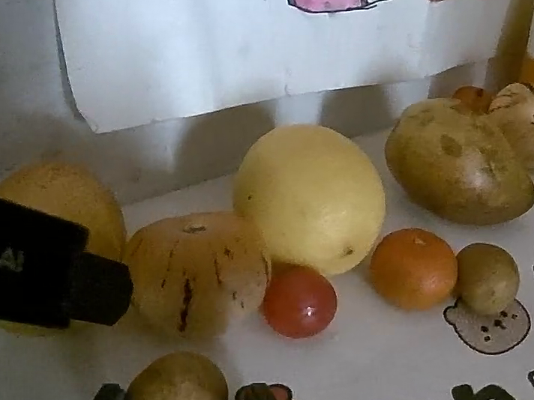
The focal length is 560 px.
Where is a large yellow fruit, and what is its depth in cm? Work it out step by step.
Pixel: (305, 185)
Endpoints: (235, 178), (383, 216)
Apparent span = sqrt((383 - 235)^2 + (216 - 178)^2) = 153 px
True span: about 5.5 cm
Distance = focal length * true span / apparent span = 560 * 5.5 / 153 = 20.1 cm
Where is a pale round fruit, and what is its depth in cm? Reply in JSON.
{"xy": [180, 395], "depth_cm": 15.1}
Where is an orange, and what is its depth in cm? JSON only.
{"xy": [413, 266], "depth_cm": 19.0}
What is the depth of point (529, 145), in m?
0.26
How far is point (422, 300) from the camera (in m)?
0.19
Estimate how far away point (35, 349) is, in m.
0.19
